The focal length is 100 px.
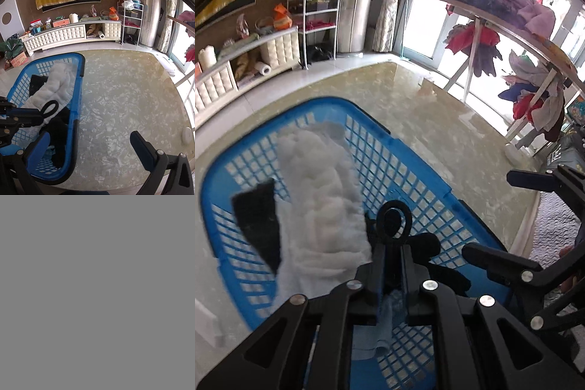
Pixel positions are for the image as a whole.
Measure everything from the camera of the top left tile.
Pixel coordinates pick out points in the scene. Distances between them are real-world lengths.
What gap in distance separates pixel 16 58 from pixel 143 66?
1.752m

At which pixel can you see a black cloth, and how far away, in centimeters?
[36, 84], 21.7 centimeters

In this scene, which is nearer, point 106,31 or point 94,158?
point 94,158

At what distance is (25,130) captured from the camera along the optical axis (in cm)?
15.4

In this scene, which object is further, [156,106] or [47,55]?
[47,55]

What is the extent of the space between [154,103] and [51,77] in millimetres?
307

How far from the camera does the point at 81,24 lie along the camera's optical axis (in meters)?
1.104

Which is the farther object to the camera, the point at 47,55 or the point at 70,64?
the point at 47,55

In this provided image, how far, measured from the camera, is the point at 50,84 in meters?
0.177

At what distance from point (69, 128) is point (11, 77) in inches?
22.66

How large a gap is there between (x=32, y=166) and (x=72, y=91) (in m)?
0.172

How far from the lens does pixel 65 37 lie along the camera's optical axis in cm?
123.9

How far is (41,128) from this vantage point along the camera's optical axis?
0.159 meters

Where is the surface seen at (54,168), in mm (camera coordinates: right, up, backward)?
(-65, -110, -105)

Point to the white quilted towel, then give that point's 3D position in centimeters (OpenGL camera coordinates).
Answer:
(58,86), at (-7.8, 2.3, -18.2)

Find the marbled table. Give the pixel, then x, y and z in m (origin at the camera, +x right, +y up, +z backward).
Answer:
(128, 94), at (0.100, 0.010, -0.293)

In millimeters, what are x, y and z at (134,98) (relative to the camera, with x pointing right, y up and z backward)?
(117, -2, -285)

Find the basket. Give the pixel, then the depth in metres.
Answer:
(80, 84), 0.150 metres

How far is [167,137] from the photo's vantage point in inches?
8.13

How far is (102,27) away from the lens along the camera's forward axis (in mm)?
1356

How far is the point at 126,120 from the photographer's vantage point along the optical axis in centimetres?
24.5
